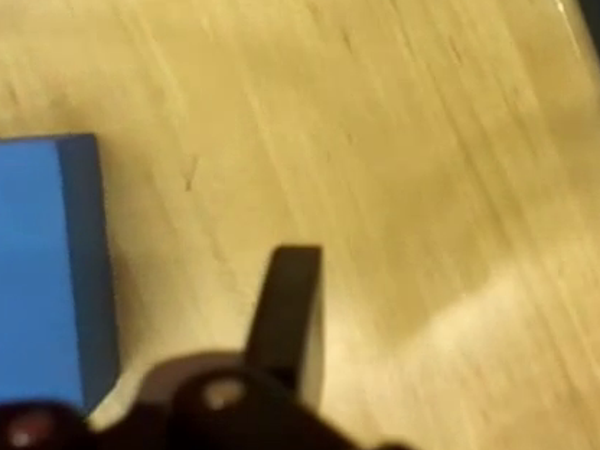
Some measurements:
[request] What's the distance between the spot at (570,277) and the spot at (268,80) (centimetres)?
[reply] Looks like 10.9 centimetres.
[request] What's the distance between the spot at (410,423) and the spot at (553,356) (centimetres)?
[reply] Looks like 4.8 centimetres.
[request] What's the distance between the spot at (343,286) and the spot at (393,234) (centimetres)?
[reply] Looks like 2.2 centimetres.
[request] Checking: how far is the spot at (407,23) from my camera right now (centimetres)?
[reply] Maybe 31.4 centimetres.
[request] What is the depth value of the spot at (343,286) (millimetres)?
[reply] Maybe 322 millimetres.
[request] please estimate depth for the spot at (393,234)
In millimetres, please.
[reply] 319 millimetres from the camera.
